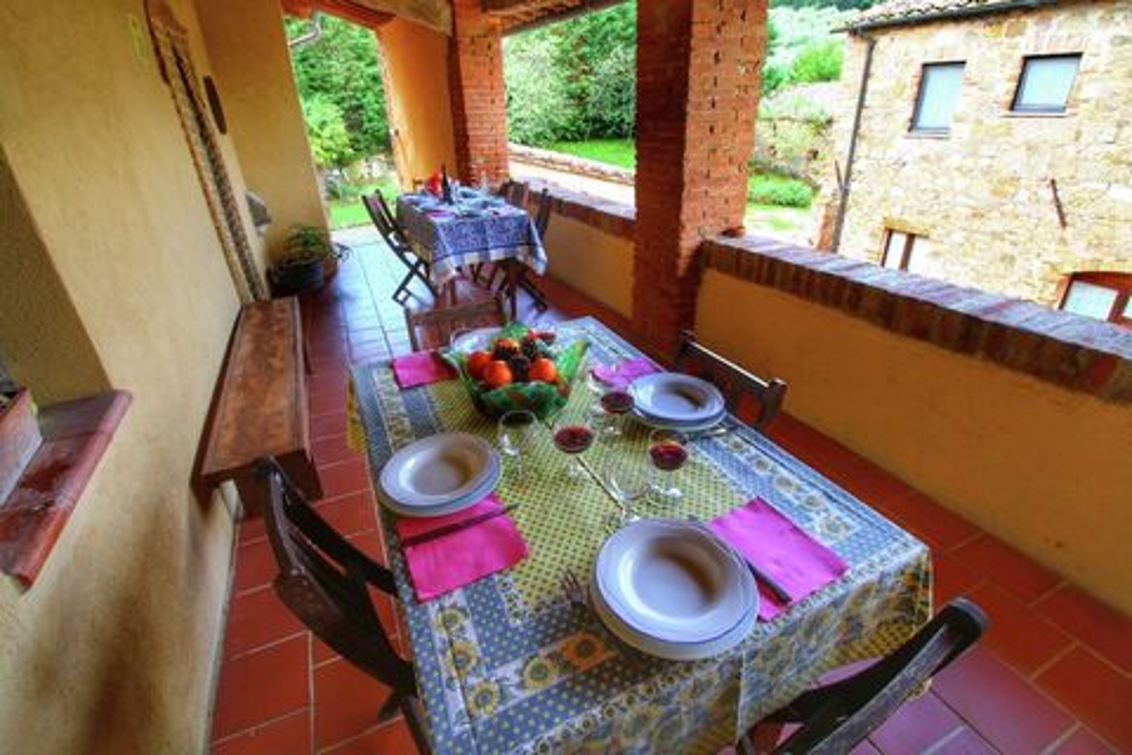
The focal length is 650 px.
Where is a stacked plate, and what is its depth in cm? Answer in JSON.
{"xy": [673, 591], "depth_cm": 100.8}
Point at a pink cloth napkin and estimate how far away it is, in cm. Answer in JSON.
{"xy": [779, 553], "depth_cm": 107.1}
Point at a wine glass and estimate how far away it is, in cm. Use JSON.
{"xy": [668, 461], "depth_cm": 122.8}
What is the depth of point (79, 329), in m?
1.24
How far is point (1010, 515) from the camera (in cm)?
182.7
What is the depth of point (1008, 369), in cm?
175.2
